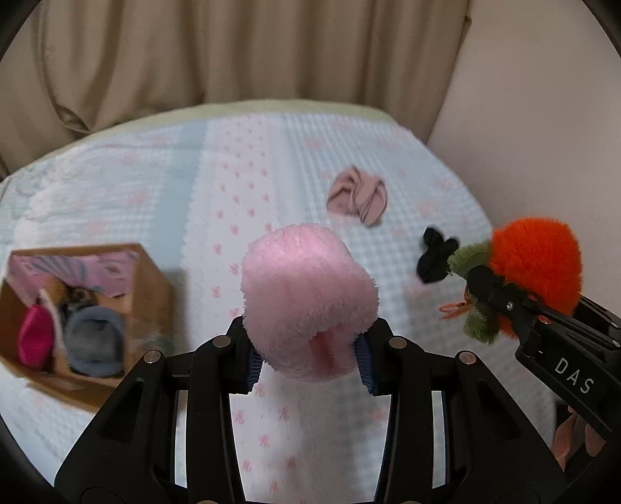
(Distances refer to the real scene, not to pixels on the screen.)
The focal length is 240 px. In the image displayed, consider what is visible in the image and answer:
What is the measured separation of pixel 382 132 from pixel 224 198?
0.36 m

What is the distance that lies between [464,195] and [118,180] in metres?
0.64

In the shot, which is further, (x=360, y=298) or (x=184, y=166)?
(x=184, y=166)

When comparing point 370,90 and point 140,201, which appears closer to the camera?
point 140,201

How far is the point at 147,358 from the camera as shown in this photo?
6.1 cm

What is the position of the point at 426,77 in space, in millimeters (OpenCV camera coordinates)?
(346, -496, 527)

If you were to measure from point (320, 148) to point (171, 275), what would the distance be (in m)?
0.32

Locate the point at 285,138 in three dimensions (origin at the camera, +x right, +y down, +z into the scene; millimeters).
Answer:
(-48, -196, 417)

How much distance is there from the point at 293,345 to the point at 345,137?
0.43m

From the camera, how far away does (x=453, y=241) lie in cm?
26.7

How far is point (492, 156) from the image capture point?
1.479ft

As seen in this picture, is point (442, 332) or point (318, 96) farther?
point (318, 96)

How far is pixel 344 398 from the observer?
0.19 metres

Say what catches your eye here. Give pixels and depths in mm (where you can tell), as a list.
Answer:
- orange plush (538, 268)
- cardboard box (151, 279): 195 mm
- fluffy pink roll (307, 295): 76 mm
- pale blue checked bedspread (155, 186): 327 mm
- dusty-pink cloth (359, 196): 327 mm

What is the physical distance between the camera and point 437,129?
2.123 ft

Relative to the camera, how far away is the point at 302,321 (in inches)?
2.90

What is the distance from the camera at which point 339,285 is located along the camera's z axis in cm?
7.8

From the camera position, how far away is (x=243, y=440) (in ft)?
0.51
